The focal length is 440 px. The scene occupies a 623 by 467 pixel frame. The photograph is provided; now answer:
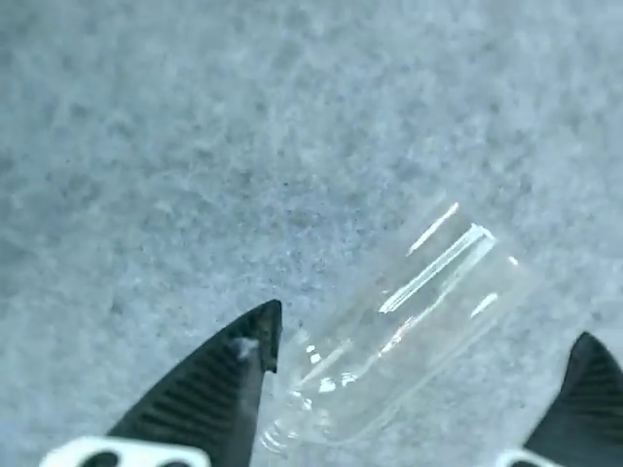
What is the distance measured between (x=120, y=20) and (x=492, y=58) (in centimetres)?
11.5

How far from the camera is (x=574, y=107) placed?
140 millimetres

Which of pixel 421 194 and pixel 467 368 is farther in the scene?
pixel 467 368

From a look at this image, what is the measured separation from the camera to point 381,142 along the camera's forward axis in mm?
146

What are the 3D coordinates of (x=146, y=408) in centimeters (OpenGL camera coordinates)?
(-3.3, -3.3, -8.3)

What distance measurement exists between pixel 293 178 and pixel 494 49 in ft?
0.246

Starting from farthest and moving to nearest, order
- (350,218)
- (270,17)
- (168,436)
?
(350,218) → (270,17) → (168,436)

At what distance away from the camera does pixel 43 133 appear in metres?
0.147

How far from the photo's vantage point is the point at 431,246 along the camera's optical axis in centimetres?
15.8

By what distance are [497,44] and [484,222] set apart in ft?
0.189

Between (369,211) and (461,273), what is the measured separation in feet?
0.138

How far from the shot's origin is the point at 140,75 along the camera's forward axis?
0.140 meters

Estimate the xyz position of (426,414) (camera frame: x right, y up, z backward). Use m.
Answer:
(0.044, -0.076, -0.184)

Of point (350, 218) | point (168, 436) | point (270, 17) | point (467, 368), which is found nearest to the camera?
point (168, 436)

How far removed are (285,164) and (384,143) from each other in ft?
0.112

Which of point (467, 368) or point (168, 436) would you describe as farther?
point (467, 368)

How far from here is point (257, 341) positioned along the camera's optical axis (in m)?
0.103

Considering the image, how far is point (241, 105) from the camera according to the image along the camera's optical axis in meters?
0.143

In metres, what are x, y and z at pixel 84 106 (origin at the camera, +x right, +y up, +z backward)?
(-0.078, 0.042, -0.144)

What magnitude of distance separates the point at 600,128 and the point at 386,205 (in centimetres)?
7.2

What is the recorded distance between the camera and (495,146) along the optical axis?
5.72 inches

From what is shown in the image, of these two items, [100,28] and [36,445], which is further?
[36,445]

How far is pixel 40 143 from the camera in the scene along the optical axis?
0.149m
